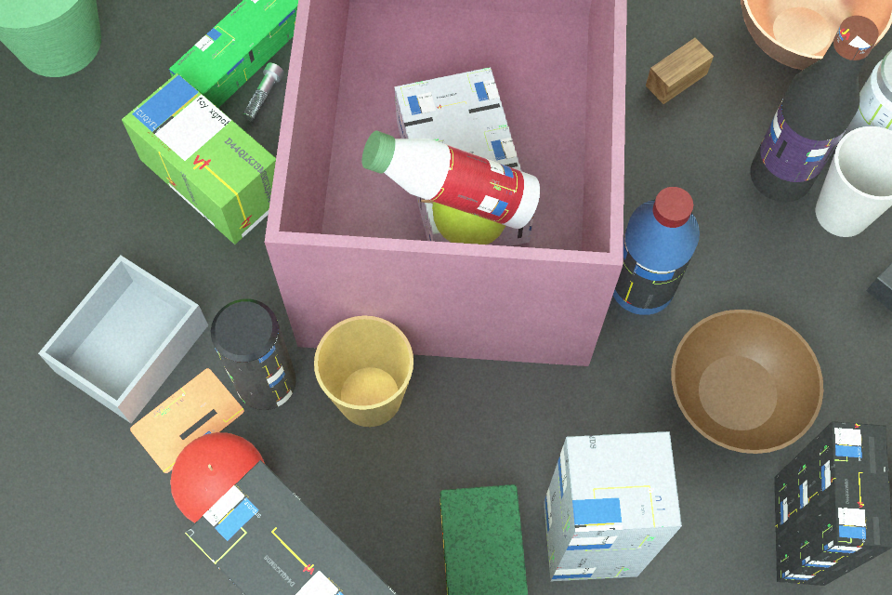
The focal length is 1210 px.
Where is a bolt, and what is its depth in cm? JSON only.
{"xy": [263, 89], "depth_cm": 116.7}
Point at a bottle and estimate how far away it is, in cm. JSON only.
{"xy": [657, 251], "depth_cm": 98.3}
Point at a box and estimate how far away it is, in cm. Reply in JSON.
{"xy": [833, 505], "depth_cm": 86.4}
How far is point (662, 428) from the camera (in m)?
1.054
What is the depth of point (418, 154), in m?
0.916
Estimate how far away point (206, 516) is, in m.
0.724
